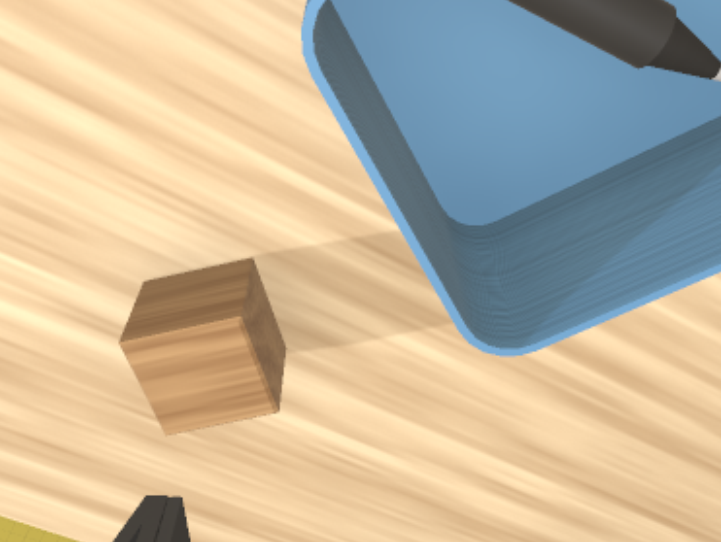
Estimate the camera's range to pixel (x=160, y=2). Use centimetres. Estimated at 22.6 centimetres.
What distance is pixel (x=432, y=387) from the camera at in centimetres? I'd estimate 29.1 centimetres.
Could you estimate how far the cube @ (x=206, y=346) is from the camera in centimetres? About 23.7 centimetres from the camera.
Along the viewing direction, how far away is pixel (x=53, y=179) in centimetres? I'd say 25.1 centimetres.
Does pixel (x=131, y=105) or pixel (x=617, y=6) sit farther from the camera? pixel (x=131, y=105)
